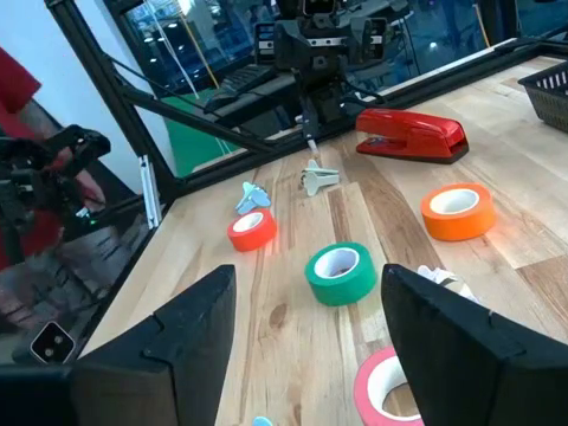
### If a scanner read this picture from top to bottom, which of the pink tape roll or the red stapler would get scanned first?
The red stapler

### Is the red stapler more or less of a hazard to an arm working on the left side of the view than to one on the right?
Less

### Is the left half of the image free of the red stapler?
Yes

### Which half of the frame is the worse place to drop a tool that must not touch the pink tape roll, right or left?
Right

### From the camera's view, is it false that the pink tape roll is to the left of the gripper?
Yes

